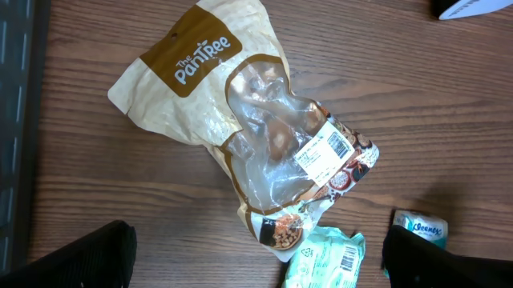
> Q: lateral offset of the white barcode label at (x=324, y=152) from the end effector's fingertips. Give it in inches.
I need to move sideways to line up with the white barcode label at (x=324, y=152), and the move is 2.4 in to the right.
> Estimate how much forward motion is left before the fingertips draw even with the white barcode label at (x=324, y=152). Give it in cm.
The remaining forward travel before the fingers are even with the white barcode label at (x=324, y=152) is 13.4 cm.
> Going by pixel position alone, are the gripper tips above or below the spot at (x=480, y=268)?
The gripper tips appear above the spot at (x=480, y=268) in the 2D image.
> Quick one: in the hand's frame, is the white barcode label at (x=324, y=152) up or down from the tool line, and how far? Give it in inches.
In the end effector's frame, the vertical correction needed to align with the white barcode label at (x=324, y=152) is 1.4 in down.
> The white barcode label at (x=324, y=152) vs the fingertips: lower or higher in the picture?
In the picture, the white barcode label at (x=324, y=152) appears higher than the fingertips.
